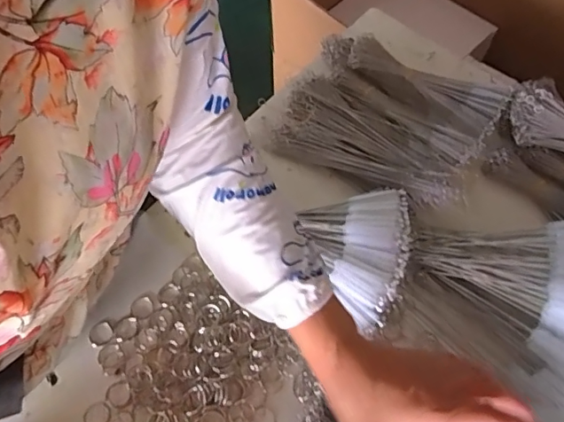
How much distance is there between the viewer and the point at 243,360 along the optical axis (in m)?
0.502

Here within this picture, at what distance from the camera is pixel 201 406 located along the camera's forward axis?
1.604 feet

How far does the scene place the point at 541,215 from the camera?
57.2cm

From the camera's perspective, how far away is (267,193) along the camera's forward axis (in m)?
0.369

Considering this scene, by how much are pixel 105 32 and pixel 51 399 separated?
413 mm

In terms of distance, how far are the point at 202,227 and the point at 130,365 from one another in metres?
0.220

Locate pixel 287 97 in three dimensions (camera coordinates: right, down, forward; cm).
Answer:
(0.8, -14.4, 62.8)

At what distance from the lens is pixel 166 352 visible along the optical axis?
20.09 inches

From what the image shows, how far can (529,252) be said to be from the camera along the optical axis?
1.662 ft

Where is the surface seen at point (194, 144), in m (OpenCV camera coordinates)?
(-0.062, -0.048, 0.355)

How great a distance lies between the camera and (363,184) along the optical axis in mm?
593

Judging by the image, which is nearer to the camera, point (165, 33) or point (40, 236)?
point (40, 236)

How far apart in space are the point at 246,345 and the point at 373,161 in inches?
10.00

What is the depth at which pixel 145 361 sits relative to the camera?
0.507 meters

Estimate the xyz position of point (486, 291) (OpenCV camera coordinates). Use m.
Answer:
(0.212, 0.083, 0.511)

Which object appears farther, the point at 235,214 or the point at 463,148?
the point at 463,148

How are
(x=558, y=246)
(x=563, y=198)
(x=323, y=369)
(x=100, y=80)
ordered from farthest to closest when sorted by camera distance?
(x=563, y=198) → (x=558, y=246) → (x=323, y=369) → (x=100, y=80)

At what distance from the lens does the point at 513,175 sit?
0.594 metres

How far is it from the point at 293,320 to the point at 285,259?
44 mm

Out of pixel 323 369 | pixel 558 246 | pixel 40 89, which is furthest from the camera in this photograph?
pixel 558 246

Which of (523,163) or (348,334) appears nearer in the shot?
(348,334)

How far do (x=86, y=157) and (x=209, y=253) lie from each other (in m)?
0.163

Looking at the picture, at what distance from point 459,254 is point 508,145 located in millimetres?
181
